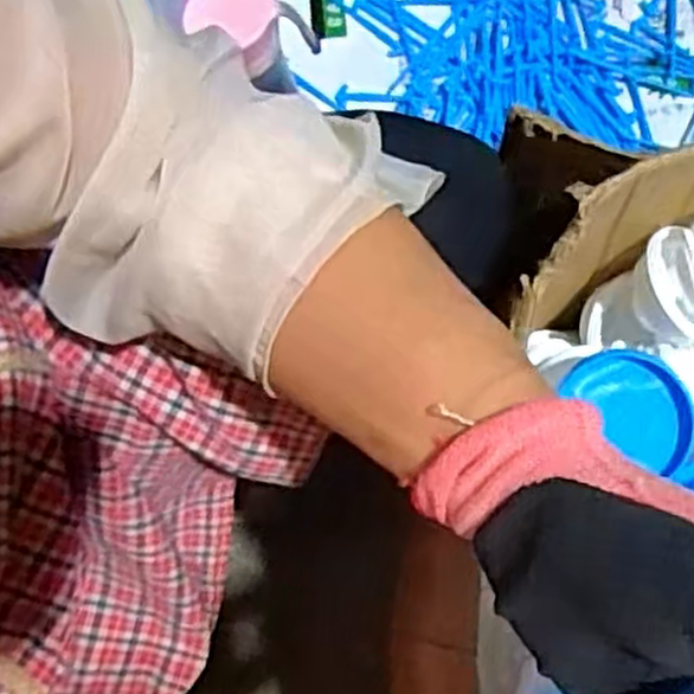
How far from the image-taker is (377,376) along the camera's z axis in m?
0.296

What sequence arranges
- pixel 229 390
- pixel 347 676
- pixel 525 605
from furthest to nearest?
pixel 347 676 > pixel 229 390 > pixel 525 605

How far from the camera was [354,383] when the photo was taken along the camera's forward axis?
305 mm

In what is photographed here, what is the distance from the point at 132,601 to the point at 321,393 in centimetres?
26.5

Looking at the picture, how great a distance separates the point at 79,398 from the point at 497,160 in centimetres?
22.9

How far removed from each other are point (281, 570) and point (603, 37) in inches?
23.19

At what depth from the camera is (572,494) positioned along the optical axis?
0.786 ft

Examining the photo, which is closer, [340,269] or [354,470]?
[340,269]

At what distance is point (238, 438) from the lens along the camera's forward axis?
0.445 metres

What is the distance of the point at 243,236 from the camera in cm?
32.1

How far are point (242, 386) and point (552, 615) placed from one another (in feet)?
0.724

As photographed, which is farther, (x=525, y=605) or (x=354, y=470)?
(x=354, y=470)

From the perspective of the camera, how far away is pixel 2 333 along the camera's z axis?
0.412 metres

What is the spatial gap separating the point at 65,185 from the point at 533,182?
0.713 feet

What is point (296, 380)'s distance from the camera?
0.327 m

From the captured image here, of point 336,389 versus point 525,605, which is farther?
point 336,389

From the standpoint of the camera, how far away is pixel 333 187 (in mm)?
325

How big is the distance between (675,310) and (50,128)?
337mm

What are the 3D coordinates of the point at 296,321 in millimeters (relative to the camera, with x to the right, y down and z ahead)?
(-16, -10, 319)

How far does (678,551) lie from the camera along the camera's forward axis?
0.218m

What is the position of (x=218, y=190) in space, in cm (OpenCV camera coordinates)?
(-4.4, -5.7, 32.8)

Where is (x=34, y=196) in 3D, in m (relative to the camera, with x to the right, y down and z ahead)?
(-0.101, -0.052, 0.319)

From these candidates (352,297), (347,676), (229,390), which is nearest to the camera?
(352,297)
